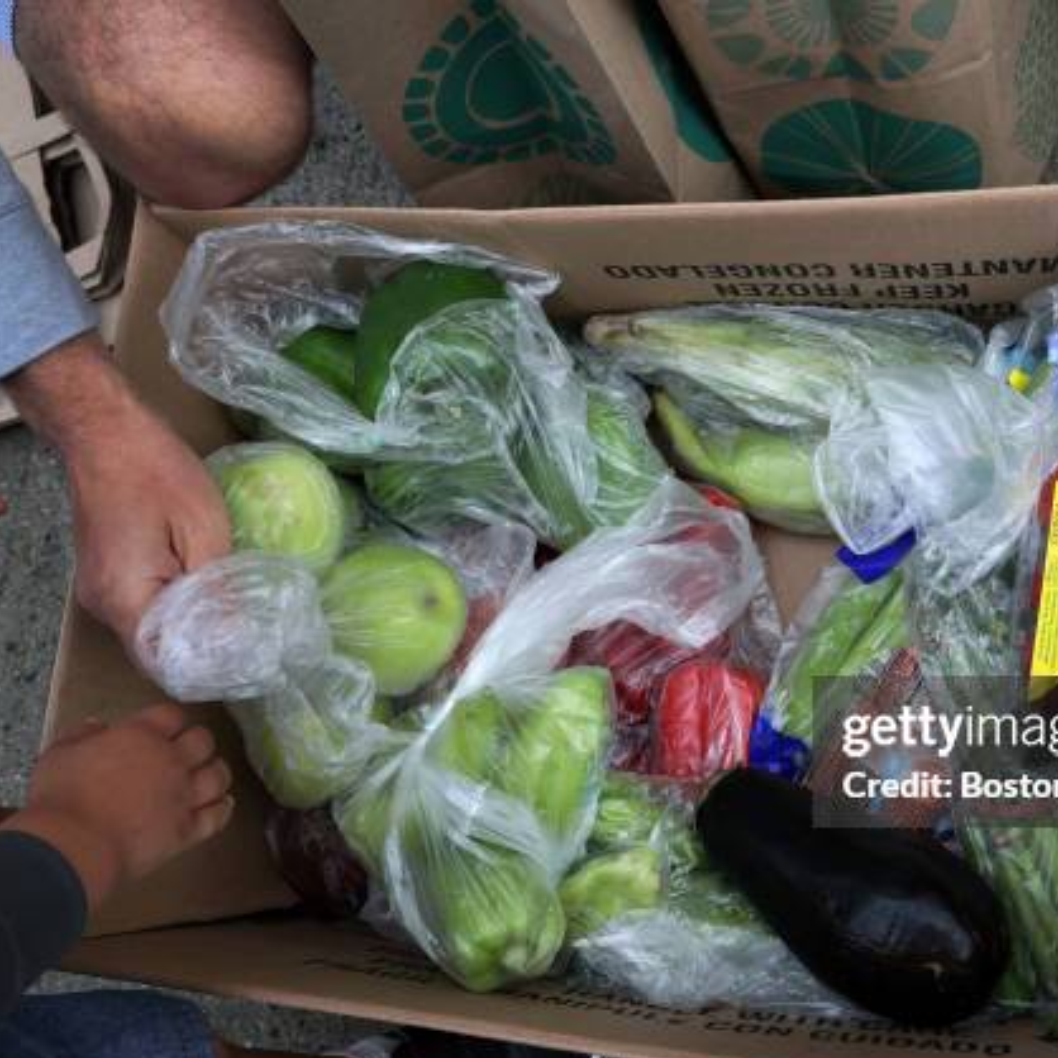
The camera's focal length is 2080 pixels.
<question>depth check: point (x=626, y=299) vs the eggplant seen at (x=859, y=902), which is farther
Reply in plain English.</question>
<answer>Of point (x=626, y=299) and the eggplant seen at (x=859, y=902), the more remote from the camera is point (x=626, y=299).</answer>
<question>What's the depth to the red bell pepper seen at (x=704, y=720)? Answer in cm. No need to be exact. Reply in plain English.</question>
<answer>The camera sees the red bell pepper seen at (x=704, y=720) at a depth of 137 centimetres.</answer>
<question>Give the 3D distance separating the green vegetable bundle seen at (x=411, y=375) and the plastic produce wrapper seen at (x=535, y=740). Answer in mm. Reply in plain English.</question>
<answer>The vector from the green vegetable bundle seen at (x=411, y=375) to the plastic produce wrapper seen at (x=535, y=740) has a length of 249 millimetres.</answer>
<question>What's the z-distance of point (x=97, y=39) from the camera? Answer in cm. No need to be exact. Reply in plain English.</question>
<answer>The z-distance from the camera to point (x=97, y=39) is 140 centimetres.</answer>
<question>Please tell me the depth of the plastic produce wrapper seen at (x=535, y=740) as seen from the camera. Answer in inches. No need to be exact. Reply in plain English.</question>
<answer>The plastic produce wrapper seen at (x=535, y=740) lies at roughly 51 inches from the camera.</answer>
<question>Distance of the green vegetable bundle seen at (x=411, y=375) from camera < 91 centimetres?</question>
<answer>No.</answer>
